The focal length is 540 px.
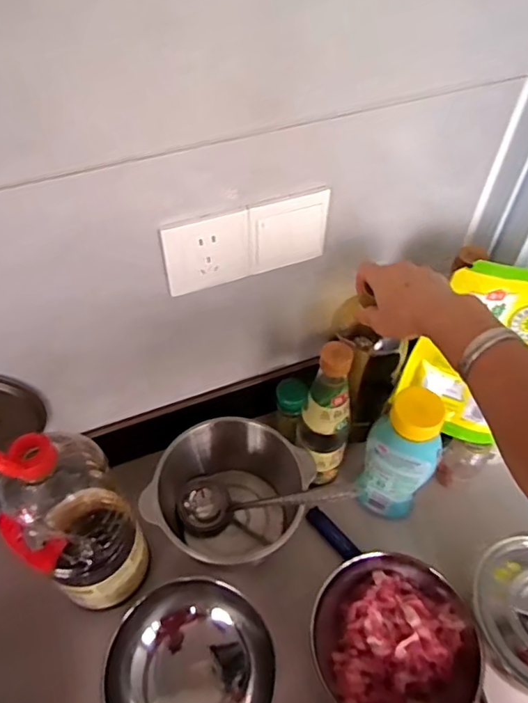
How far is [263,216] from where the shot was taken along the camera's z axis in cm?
51.7

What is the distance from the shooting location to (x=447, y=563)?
661mm

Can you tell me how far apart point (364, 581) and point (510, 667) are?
15.6cm

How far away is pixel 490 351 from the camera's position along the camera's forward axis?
39.8 centimetres

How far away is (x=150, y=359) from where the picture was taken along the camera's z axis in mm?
604

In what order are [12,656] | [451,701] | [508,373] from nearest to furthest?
[508,373], [451,701], [12,656]

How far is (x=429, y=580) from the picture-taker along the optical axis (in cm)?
61.6

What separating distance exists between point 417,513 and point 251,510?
0.709ft

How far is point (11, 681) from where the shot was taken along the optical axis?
2.041 ft

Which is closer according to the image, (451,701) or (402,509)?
(451,701)

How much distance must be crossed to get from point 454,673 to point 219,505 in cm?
31.5

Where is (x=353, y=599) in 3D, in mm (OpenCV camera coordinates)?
(98, 274, 607)

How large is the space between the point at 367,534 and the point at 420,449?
0.581 ft

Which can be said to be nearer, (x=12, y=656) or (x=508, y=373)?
(x=508, y=373)

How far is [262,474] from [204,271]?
29.1 cm

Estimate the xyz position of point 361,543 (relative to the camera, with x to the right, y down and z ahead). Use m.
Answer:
(0.123, 0.245, 0.698)

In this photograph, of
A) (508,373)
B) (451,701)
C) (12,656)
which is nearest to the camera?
(508,373)

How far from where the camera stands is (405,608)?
0.590 metres

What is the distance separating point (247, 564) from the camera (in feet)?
2.212

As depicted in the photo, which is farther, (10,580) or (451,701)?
(10,580)

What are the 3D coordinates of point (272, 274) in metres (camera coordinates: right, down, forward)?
(0.009, -0.086, 0.603)

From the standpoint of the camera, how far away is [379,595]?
603mm

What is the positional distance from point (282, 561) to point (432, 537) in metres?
0.190
